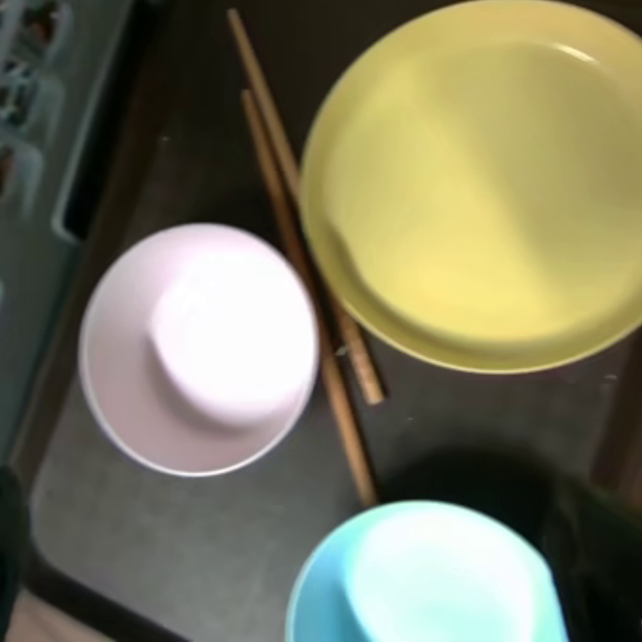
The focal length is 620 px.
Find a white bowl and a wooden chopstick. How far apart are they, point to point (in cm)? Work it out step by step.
White bowl: pixel (198, 346), depth ≈ 33.8 cm
Wooden chopstick: pixel (350, 331), depth ≈ 31.6 cm
Offset in the image plane ≈ 8.1 cm
Depth offset = 33.8 - 31.6 = 2.2 cm
Straight-line distance = sqrt(offset in the image plane^2 + depth offset^2) = sqrt(8.1^2 + 2.2^2) = 8.4 cm
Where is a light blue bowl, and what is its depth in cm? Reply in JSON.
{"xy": [422, 572], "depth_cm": 29.6}
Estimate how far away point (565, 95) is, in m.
0.307
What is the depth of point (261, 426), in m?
0.317
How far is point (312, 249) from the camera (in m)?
0.312
